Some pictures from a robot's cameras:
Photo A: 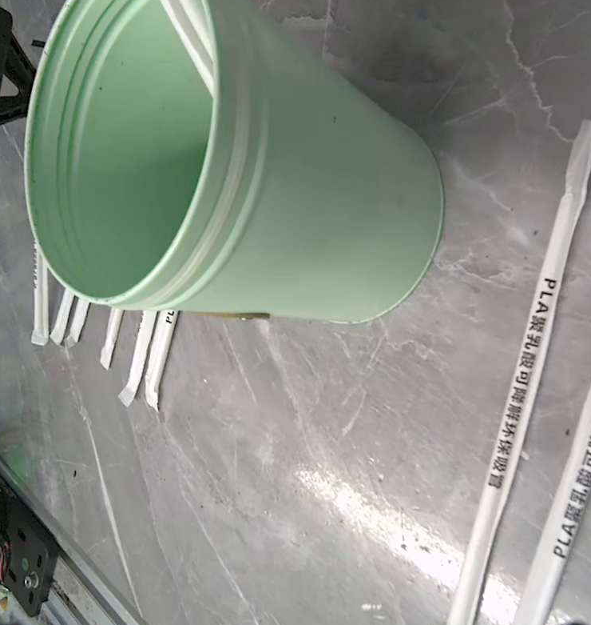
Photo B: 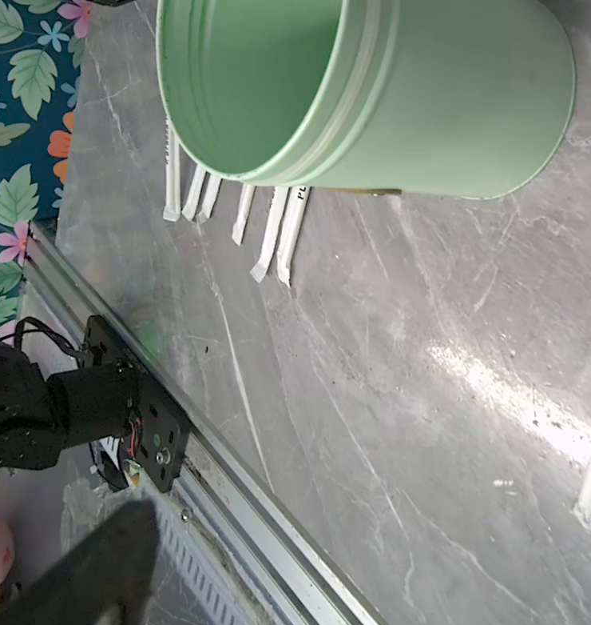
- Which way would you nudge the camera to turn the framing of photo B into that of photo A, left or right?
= right
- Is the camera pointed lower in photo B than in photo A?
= yes
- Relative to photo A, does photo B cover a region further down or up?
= down
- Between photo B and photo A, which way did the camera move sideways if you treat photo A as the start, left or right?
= left
